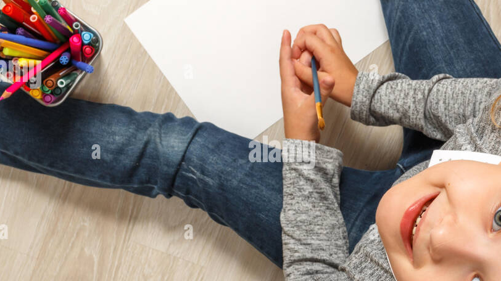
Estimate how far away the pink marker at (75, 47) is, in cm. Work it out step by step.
Edges: (75, 33), (75, 60)
Actual size across the line of sight ≈ 2.8 cm
Apparent size = 60 - 33 = 27 px
Focal length ≈ 550 px
Depth = focal length × actual size / apparent size = 550 × 2.8 / 27 = 57.0 cm
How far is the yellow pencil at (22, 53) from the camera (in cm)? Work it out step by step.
Edges: (2, 50), (46, 55)
Actual size across the line of sight ≈ 4.5 cm
Apparent size = √((46 - 2)² + (55 - 50)²) = 44 px
Depth = focal length × actual size / apparent size = 550 × 4.5 / 44 = 56.2 cm
